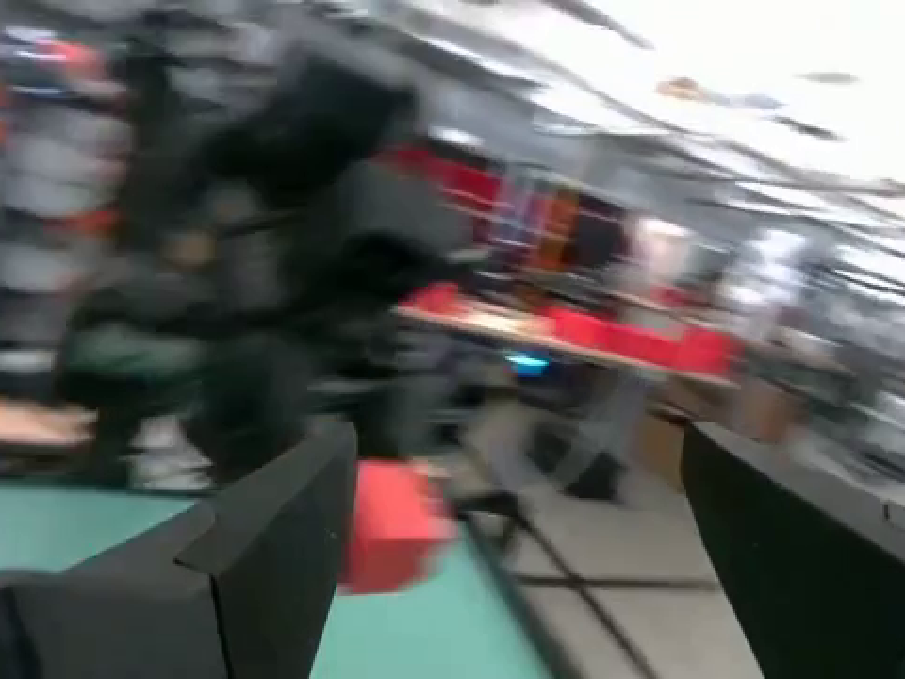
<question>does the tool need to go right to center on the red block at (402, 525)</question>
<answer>no</answer>
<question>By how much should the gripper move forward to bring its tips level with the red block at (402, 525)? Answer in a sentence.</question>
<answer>Counting only the direction the gripper points, the red block at (402, 525) is ahead of the jaw tips by 6.0 cm.</answer>
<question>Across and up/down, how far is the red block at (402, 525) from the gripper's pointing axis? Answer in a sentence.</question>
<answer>It's 2.9 cm to the left and 6.3 cm down in the gripper's frame.</answer>
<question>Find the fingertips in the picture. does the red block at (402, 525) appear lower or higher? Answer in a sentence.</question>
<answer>In the picture, the red block at (402, 525) appears lower than the fingertips.</answer>
